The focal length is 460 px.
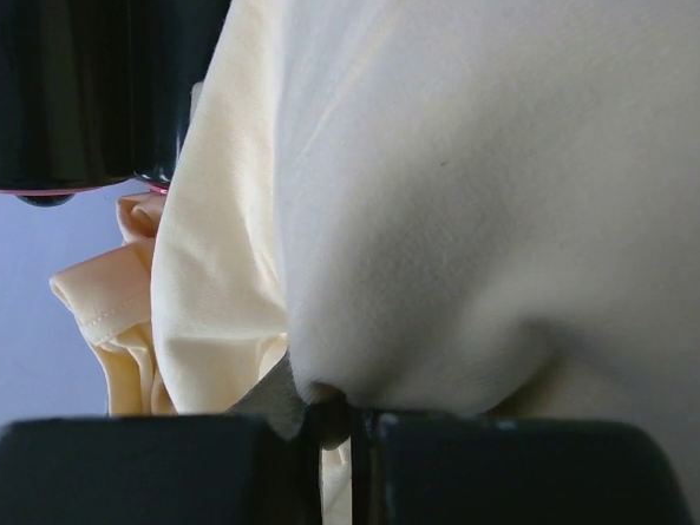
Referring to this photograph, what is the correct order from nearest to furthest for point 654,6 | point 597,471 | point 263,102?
point 597,471, point 654,6, point 263,102

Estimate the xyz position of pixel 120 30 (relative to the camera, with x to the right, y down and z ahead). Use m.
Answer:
(-0.063, -0.064, 0.126)

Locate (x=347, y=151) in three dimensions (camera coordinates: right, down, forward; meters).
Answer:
(0.000, -0.019, 0.077)

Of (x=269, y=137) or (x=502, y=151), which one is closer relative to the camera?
(x=502, y=151)

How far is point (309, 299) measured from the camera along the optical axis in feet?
0.267

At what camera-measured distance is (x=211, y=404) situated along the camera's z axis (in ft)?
0.474

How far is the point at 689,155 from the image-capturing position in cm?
6.7

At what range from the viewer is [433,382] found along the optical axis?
0.263ft

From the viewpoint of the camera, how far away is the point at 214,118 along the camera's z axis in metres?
0.118

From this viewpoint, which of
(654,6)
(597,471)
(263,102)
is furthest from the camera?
(263,102)

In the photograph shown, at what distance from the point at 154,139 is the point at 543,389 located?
125 millimetres

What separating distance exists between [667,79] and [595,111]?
10mm

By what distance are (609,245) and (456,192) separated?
0.082 ft

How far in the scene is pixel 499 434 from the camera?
1.30 inches

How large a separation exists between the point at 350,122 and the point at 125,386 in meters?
0.164

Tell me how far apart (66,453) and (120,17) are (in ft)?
0.426

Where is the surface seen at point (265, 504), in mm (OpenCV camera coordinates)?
(-7, 19, 36)

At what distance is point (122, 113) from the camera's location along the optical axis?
0.437ft

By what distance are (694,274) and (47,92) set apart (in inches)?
5.86

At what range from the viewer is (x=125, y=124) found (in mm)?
135

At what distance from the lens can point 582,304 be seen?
73 mm

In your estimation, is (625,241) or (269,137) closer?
(625,241)

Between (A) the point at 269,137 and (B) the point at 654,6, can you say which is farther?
(A) the point at 269,137
